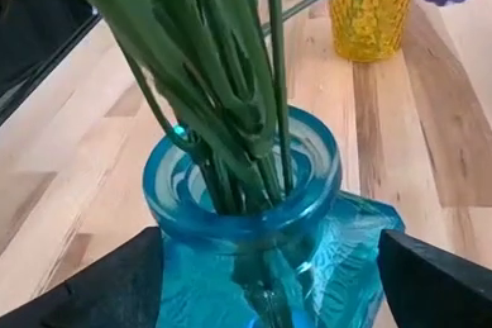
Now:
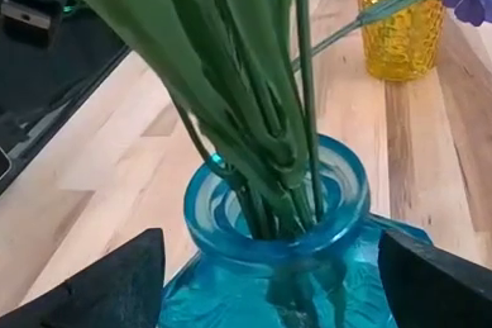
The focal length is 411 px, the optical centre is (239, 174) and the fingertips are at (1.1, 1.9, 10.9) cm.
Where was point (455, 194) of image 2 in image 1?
[422, 171]
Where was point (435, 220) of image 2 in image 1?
[404, 197]
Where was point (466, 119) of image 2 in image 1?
[431, 99]
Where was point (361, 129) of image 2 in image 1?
[329, 109]
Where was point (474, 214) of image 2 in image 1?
[441, 190]
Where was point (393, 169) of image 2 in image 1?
[362, 147]
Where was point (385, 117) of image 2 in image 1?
[353, 97]
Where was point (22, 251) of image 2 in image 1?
out of view
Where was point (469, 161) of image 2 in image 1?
[435, 139]
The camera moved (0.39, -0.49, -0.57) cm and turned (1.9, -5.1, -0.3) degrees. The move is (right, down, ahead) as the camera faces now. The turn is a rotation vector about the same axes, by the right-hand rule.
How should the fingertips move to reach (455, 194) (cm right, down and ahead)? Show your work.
Same point in image 1: (422, 171)
Lens distortion: small, but the shift is too small to rely on once the turn is undone
Depth ≈ 24.8 cm
Right of the camera ≈ 13.2 cm
Down from the camera ≈ 1.2 cm
From the fingertips = (right, down, depth) - fingertips = (13.2, 1.2, 24.8) - (1.1, 1.9, 10.9) = (12.1, -0.7, 13.9) cm
Would closing now pinch that exact spot? no
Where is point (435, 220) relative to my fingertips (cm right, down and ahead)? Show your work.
Same point in image 1: (404, 197)
Lens distortion: small, but the shift is too small to rely on once the turn is undone
Depth ≈ 23.6 cm
Right of the camera = (x - centre x) × depth / focal length = (435 - 239) × 23.6 / 411 = 11.3 cm
Down from the camera = (y - centre y) × depth / focal length = (220 - 174) × 23.6 / 411 = 2.6 cm
From the fingertips = (right, down, depth) - fingertips = (11.3, 2.6, 23.6) - (1.1, 1.9, 10.9) = (10.2, 0.7, 12.7) cm
Would closing now pinch that exact spot? no
